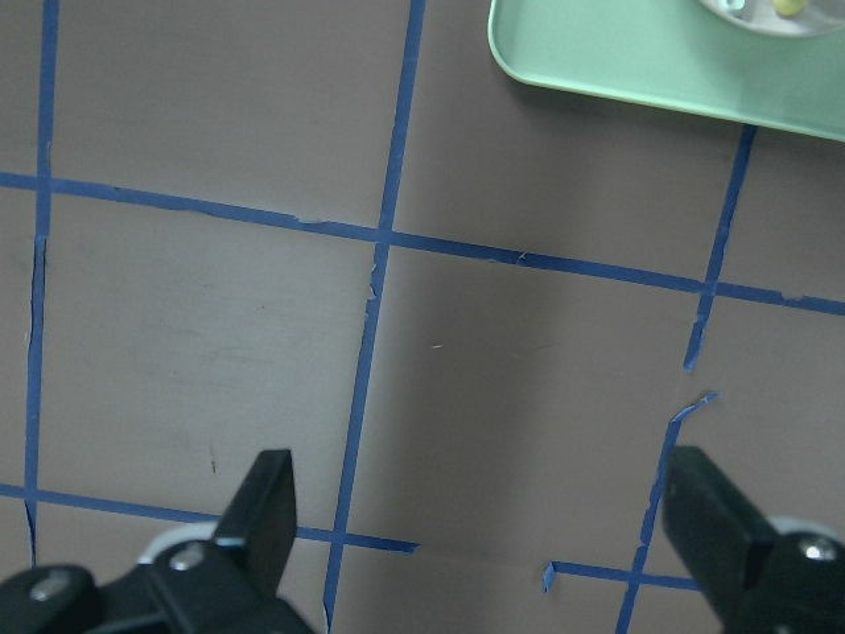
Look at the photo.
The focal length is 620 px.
Q1. Please report the left/right offset of the rectangular mint-green tray at (667,53) from the gripper. Report lengths in inches. Just the number. Positive means right.
A1. +5.4

Q2. Please estimate how far the rectangular mint-green tray at (667,53) lies ahead of the gripper tips along its pointing axis. Report lengths in inches. Just the number.
A2. 11.5

